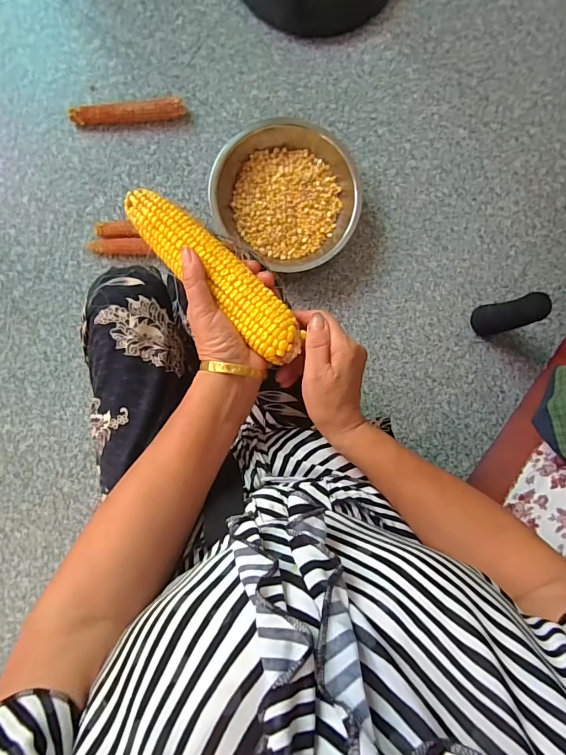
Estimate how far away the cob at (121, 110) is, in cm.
80.8
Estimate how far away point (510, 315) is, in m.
0.771
